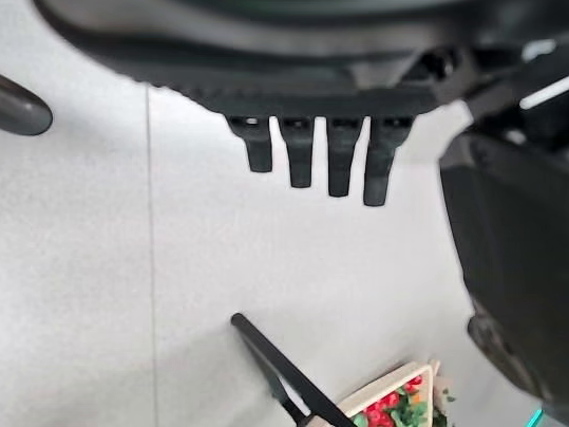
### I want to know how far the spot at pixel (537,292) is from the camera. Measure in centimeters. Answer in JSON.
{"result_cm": 6.8}

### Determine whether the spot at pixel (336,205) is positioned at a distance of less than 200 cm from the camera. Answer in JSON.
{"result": true}

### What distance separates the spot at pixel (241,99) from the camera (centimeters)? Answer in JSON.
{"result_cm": 8.0}

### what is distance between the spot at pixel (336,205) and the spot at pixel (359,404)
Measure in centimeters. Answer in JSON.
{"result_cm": 61.1}

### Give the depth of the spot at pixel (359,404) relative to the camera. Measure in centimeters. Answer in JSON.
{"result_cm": 94.2}

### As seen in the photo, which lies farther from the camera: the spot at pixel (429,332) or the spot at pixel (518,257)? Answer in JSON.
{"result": "spot at pixel (429,332)"}

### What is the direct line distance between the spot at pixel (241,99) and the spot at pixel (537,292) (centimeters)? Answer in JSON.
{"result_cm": 8.4}

